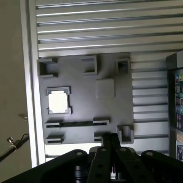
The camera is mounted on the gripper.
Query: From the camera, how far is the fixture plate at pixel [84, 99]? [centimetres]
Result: 34.6 cm
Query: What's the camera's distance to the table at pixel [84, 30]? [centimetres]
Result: 34.6 cm
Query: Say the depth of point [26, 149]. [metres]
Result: 1.166 m
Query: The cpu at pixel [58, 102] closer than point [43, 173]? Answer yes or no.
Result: no
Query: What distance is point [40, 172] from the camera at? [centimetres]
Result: 7.9 cm
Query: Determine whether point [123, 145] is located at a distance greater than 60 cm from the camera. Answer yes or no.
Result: no
